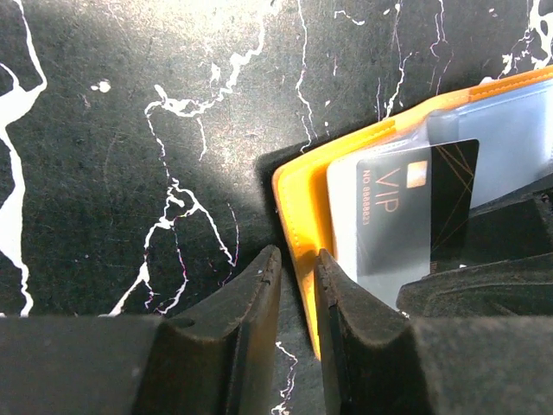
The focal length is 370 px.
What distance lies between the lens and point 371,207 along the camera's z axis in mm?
150

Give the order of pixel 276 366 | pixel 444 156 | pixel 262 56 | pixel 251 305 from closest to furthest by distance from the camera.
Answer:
pixel 251 305
pixel 262 56
pixel 444 156
pixel 276 366

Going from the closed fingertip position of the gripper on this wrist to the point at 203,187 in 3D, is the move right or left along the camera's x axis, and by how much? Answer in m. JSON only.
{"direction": "left", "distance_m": 0.032}

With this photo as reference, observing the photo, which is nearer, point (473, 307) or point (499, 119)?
point (473, 307)

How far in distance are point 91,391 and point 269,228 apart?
11.6 cm

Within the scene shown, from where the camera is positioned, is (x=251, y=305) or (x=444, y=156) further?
(x=444, y=156)

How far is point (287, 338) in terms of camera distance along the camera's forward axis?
6.73 inches

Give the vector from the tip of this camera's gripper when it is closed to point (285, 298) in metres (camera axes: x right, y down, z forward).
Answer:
(-0.003, 0.020, 0.013)

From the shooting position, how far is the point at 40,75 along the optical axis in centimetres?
9.9

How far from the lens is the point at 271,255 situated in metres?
0.135

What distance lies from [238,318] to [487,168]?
141mm

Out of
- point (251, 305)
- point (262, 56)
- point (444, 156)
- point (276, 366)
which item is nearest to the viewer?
point (251, 305)

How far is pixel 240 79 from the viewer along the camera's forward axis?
121 millimetres

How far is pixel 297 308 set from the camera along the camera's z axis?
16.7cm

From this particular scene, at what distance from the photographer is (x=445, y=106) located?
15.5cm

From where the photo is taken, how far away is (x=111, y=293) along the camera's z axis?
0.417 ft

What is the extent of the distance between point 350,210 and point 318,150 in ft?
0.093

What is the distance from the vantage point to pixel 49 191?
0.109m

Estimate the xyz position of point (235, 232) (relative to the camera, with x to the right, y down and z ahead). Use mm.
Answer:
(-15, 9, 140)

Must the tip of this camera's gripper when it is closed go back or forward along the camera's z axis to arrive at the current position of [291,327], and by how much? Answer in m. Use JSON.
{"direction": "forward", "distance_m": 0.021}

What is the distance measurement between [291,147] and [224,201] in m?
0.031

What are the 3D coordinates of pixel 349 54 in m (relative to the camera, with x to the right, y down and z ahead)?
(0.027, -0.056, 0.135)

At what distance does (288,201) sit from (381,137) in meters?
0.046

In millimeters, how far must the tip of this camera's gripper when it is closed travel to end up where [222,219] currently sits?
34

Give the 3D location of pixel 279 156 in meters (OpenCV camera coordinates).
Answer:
(0.001, -0.019, 0.137)
